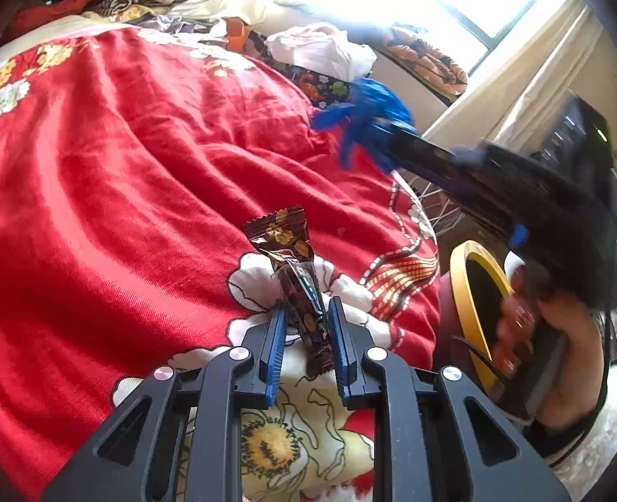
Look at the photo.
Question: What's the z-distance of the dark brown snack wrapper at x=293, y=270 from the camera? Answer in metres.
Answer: 0.110 metres

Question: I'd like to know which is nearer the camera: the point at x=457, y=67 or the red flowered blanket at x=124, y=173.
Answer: the red flowered blanket at x=124, y=173

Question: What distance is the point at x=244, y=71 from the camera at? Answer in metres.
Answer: 0.256 metres

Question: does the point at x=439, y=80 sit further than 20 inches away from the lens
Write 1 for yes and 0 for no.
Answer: 1

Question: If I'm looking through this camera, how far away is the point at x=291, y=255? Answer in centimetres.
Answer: 11.7 centimetres

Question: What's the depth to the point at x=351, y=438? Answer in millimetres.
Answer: 102 millimetres

